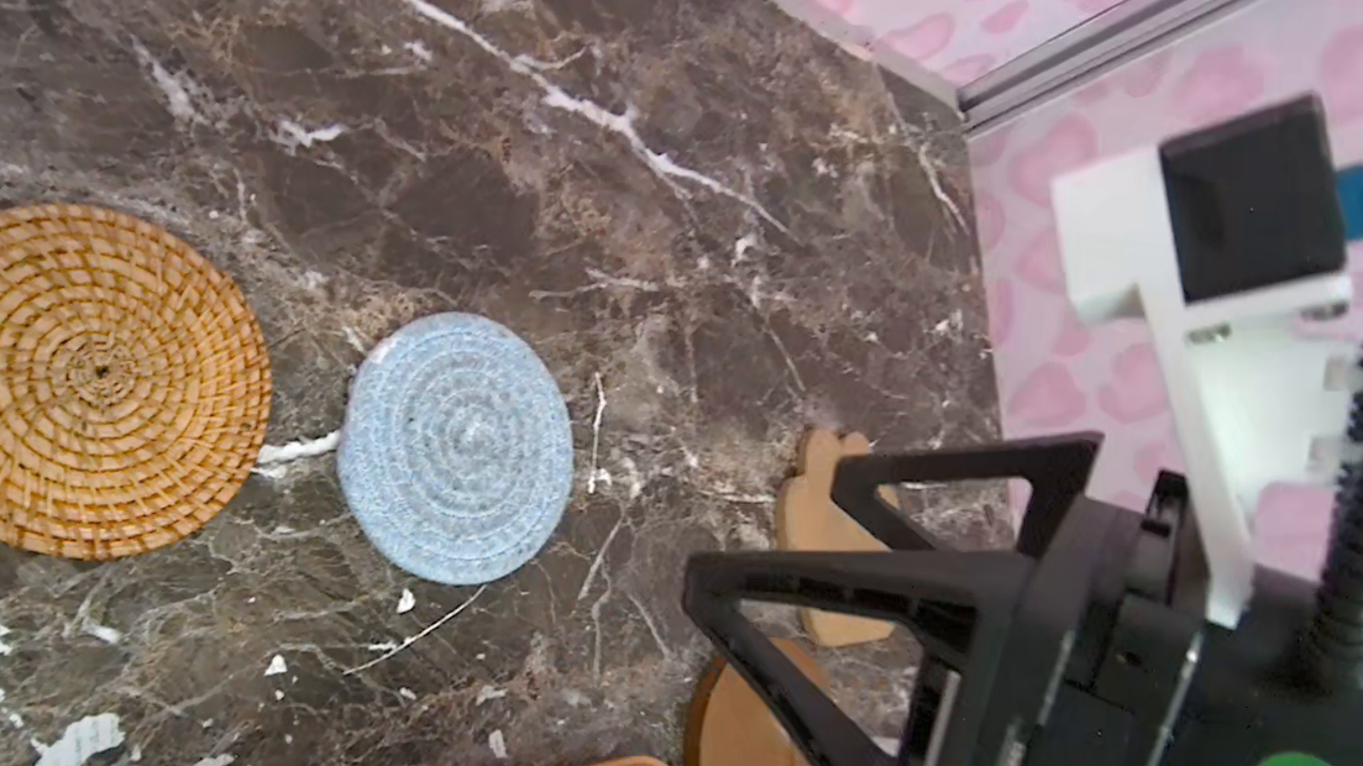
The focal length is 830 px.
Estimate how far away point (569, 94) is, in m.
0.416
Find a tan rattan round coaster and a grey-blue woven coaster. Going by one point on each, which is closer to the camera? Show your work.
Tan rattan round coaster: pixel (68, 349), depth: about 26.3 cm
Grey-blue woven coaster: pixel (456, 456), depth: about 34.1 cm
Comparison: 26.3 < 34.1
Closer: tan rattan round coaster
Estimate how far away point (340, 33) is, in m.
0.343
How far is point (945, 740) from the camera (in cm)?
15.6
